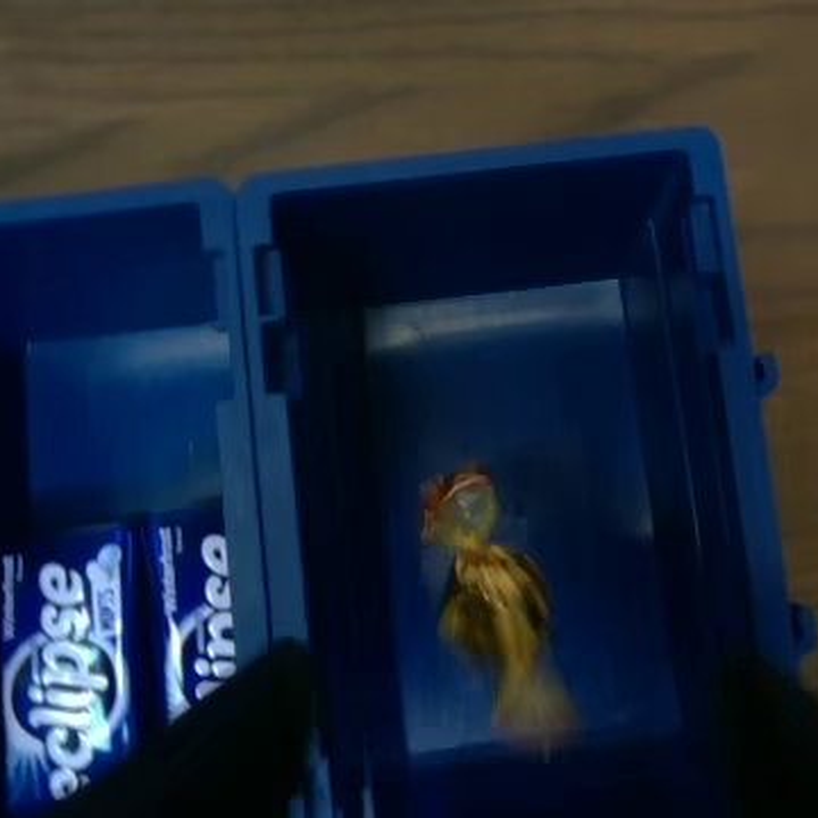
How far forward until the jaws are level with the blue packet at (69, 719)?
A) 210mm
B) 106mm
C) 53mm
C
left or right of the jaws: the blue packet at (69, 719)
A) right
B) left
B
